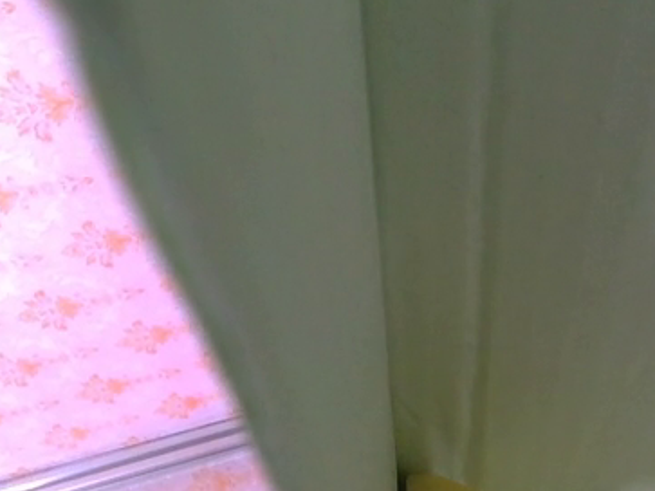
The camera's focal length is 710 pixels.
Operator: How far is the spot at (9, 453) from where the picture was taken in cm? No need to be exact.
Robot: 80 centimeters
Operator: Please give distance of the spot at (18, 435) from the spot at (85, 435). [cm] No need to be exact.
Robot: 7 centimeters
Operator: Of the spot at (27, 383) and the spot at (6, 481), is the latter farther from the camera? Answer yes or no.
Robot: yes
